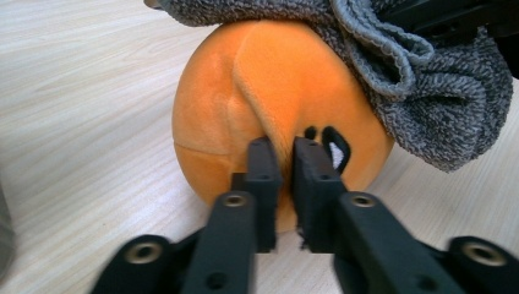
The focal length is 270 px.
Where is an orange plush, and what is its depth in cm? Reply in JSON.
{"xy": [269, 85], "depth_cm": 9.2}
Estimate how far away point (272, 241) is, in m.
0.078
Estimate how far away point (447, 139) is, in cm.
12.6
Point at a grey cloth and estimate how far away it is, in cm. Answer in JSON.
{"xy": [437, 86], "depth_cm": 11.8}
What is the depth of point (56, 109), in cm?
20.3
